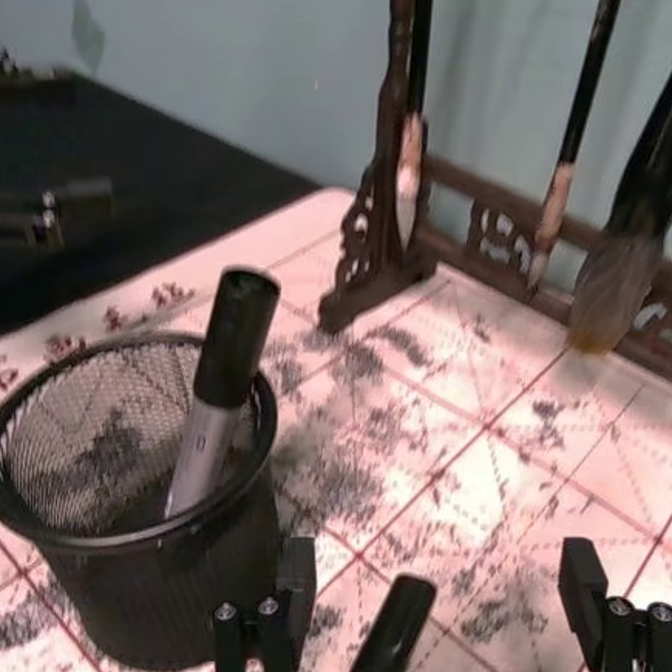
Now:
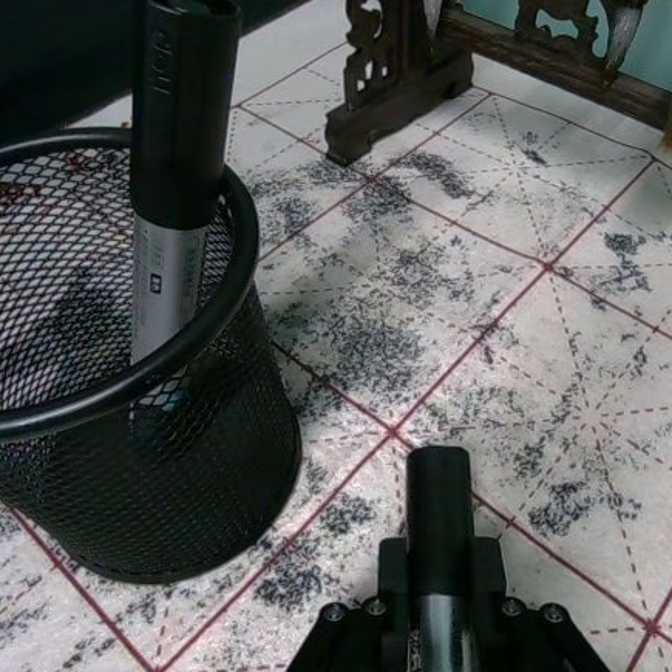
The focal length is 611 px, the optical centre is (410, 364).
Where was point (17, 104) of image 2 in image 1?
[70, 269]
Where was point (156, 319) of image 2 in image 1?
[197, 466]
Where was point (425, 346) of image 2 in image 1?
[387, 487]
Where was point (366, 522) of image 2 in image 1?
[334, 628]
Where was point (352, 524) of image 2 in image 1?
[323, 629]
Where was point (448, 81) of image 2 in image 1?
[418, 270]
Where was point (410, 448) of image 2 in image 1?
[370, 570]
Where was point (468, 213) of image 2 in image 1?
[427, 380]
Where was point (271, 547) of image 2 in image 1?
hidden
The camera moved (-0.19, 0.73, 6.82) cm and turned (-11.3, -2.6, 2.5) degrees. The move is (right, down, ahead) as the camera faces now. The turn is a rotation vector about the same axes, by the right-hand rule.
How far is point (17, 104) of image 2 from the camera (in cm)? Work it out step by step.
Same point in image 1: (70, 269)
Lens distortion: small
Corrected for the turn = (70, 269) rotated by (11.3, 2.6, -2.5) degrees = (83, 159)
Disparity in x = 83 - 17 = 66 px
Pixels from centre = 83 - 410 = -327 px
Depth = (focal length × move right - pixels from centre × move ahead) / disparity = (611 × (-0.19) - (-327) × 6.82) / 66 = (-116.09 - (-2230.14)) / 66 = 2114.05 / 66 = 32.0 cm
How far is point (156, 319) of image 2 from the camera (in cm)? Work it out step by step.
Same point in image 1: (197, 466)
Lens distortion: small
Corrected for the turn = (197, 466) rotated by (11.3, 2.6, -2.5) degrees = (232, 352)
Disparity in x = 232 - 156 = 76 px
Pixels from centre = 232 - 410 = -178 px
Depth = (focal length × move right - pixels from centre × move ahead) / disparity = (611 × (-0.19) - (-178) × 6.82) / 76 = (-116.09 - (-1213.96)) / 76 = 1097.87 / 76 = 14.4 cm
